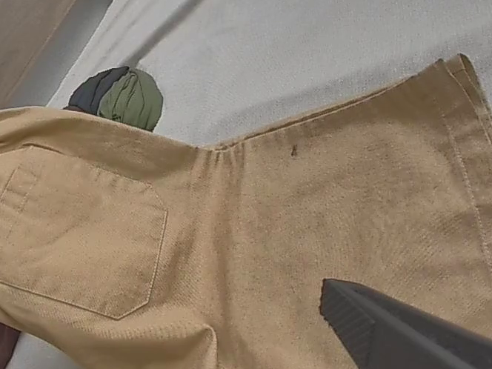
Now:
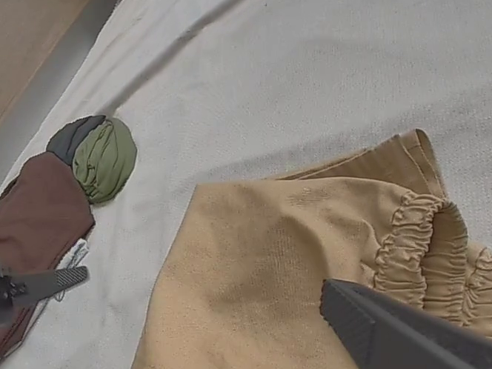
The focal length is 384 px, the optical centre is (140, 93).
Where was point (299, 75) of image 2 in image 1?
[332, 12]
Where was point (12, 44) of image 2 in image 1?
[29, 4]
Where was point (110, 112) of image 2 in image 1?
[133, 64]
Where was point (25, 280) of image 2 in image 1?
moved
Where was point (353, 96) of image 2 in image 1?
[390, 29]
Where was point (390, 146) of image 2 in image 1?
[433, 70]
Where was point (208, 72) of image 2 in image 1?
[235, 17]
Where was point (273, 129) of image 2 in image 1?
[308, 66]
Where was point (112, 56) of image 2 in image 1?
[132, 11]
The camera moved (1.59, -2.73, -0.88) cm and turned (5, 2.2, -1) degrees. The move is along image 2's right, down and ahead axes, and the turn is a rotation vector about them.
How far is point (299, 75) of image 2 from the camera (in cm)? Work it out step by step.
Match in image 1: (332, 12)
Lens distortion: too large to triangulate
Estimated depth ≈ 37.8 cm
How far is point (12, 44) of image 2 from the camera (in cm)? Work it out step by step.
Match in image 1: (29, 4)
Lens distortion: small
Corrected for the turn = (29, 4) rotated by (-5, -2.2, 1) degrees = (16, 36)
Shift in y = 36 - 44 = -8 px, too small to triangulate
Estimated depth ≈ 115.7 cm
